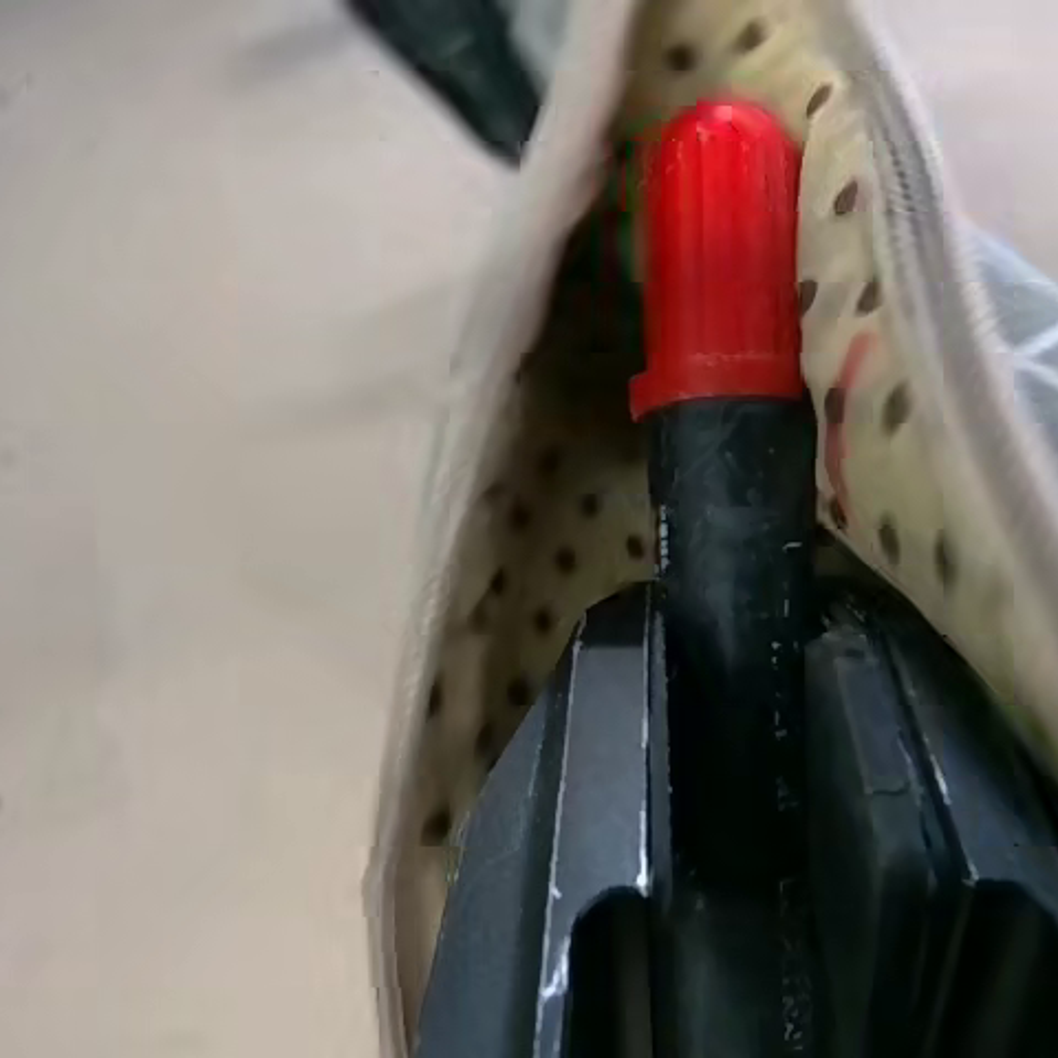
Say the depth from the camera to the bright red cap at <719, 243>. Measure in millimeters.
roughly 88 mm
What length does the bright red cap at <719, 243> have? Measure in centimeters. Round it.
roughly 3 cm
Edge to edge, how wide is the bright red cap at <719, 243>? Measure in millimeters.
roughly 16 mm
